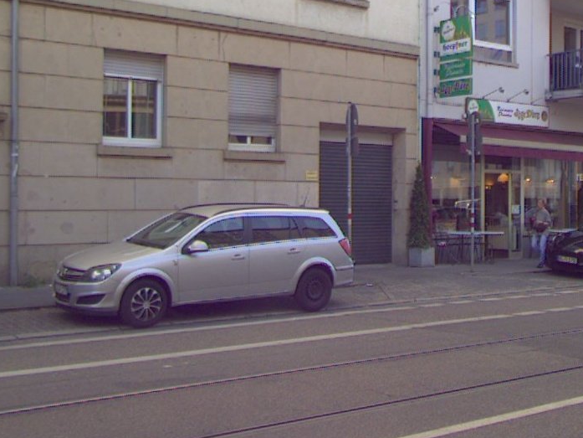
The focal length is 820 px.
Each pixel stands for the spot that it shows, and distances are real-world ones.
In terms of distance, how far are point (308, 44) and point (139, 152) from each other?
433 cm

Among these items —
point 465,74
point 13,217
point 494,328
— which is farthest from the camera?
point 465,74

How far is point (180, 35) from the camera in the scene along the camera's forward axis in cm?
1522

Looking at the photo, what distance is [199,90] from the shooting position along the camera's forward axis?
611 inches

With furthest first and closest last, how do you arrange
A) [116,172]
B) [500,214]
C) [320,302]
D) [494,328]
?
[500,214] → [116,172] → [320,302] → [494,328]

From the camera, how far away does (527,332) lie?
8.86 m

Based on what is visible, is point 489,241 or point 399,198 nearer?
point 399,198

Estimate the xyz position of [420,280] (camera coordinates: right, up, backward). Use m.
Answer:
(2.35, -1.08, -14.90)

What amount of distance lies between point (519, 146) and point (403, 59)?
3.61m

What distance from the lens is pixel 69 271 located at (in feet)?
35.4

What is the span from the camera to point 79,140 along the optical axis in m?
14.3

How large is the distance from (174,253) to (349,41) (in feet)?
26.3

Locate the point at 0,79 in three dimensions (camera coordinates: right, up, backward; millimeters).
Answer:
(-4667, 2172, -13510)

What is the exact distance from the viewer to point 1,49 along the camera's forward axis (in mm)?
13492

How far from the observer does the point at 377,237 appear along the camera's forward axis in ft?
60.9

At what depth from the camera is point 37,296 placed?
39.7 ft

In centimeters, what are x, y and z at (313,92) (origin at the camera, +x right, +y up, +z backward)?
(46, 252, -1695)

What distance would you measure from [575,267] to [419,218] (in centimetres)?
352

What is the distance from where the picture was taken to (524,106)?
67.9 feet

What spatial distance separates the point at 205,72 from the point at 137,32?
1.47 metres

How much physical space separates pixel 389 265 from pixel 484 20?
11.6 meters

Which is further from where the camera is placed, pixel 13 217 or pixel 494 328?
pixel 13 217

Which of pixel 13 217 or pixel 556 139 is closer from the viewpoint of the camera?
pixel 13 217
